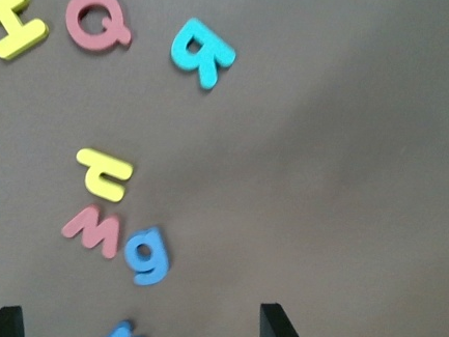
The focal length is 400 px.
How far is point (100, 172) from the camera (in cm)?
23.5
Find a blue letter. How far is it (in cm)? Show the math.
Location: (214, 53)
Endpoints: (177, 33), (216, 67)
Apparent size = √((216 − 177)² + (67 − 33)²) = 52 px
Real size ≈ 2.9 cm
Distance = focal length × real size ÷ apparent size = 400 × 2.9 ÷ 52 = 22.3 cm
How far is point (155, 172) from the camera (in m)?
0.244
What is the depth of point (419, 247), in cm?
25.5
